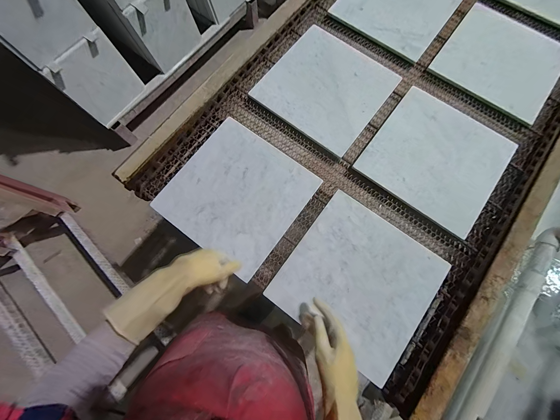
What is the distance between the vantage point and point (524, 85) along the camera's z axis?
2.075 ft

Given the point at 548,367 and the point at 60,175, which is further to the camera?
the point at 60,175

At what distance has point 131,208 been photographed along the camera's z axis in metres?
1.328

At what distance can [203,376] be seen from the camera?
1.147 ft

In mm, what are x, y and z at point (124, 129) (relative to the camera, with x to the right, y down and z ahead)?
(-855, -442, 1304)

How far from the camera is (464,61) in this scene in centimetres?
66.0

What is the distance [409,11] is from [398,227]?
0.651 m

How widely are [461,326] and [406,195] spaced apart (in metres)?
0.299

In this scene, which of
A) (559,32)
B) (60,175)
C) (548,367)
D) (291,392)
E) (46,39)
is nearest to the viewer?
(291,392)

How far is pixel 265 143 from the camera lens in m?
0.604

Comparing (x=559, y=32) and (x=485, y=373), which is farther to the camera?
(x=485, y=373)

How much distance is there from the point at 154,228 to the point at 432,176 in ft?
4.146

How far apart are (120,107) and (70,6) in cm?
43.8

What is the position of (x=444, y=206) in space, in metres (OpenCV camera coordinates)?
(0.387, -0.008, 0.561)

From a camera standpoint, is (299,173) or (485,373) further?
(485,373)

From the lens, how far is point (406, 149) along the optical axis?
58.6 cm

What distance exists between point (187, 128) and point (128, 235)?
974 millimetres

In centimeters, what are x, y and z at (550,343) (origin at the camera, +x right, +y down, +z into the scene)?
(126.2, 62.0, 110.7)

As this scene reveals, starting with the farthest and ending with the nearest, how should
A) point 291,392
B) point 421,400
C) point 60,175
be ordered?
point 60,175, point 421,400, point 291,392

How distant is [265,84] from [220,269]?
1.598ft

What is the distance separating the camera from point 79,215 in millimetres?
1299

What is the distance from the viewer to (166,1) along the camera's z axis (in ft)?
3.698

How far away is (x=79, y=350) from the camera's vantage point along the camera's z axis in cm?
31.9
